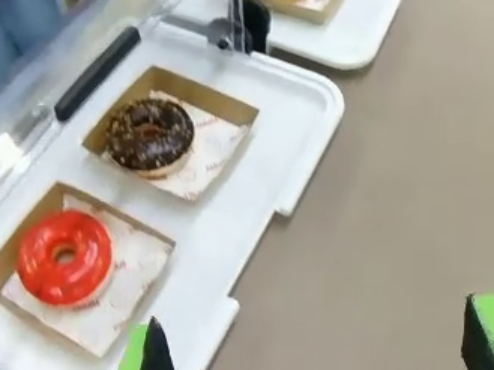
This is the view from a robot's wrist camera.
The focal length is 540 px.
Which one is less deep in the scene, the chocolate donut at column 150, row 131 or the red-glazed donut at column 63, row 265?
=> red-glazed donut
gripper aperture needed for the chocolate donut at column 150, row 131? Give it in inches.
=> 3.4
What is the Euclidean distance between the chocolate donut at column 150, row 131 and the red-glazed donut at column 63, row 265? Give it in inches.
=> 6.5
